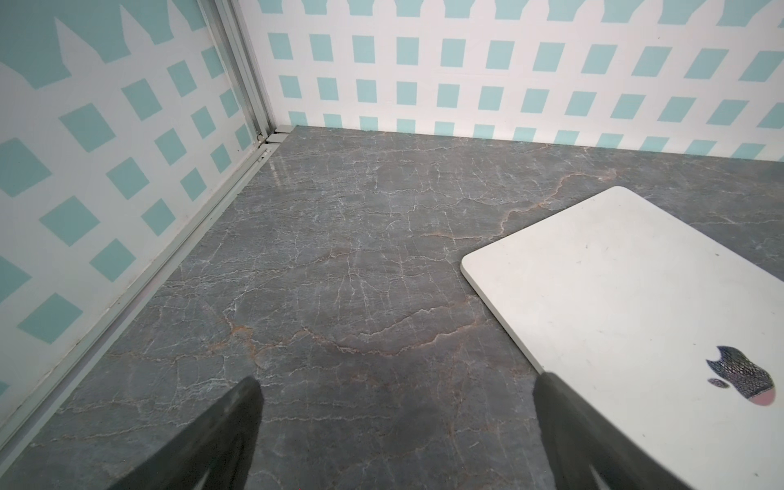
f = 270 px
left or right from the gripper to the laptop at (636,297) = right
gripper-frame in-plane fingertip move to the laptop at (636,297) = right by 7 inches, then down by 2 inches
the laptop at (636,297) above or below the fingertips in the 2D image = above
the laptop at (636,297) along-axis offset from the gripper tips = 4 inches
